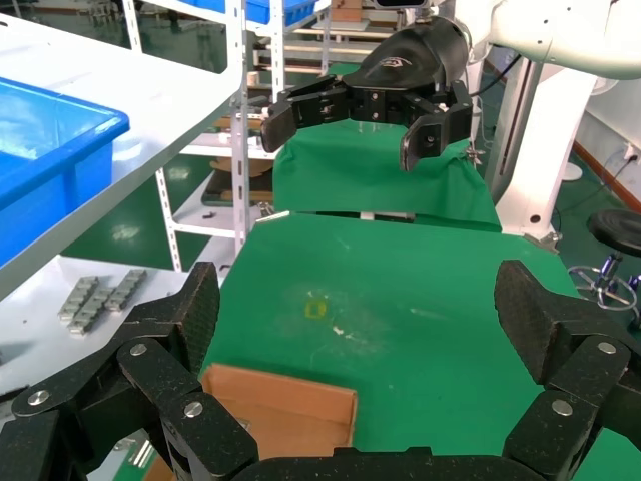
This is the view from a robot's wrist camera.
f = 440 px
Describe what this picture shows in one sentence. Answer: A black gripper is held over a green surface with an open cardboard box on it, while another robot arm with a black gripper reaches in from above near white shelves holding blue bins.
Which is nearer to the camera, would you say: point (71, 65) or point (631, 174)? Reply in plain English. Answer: Point (71, 65) is nearer.
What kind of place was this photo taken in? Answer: An indoor robot workspace or lab
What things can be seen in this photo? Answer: Black grippers, a white robot arm, a cardboard box, blue bins, white shelves, small grey objects, a black stool
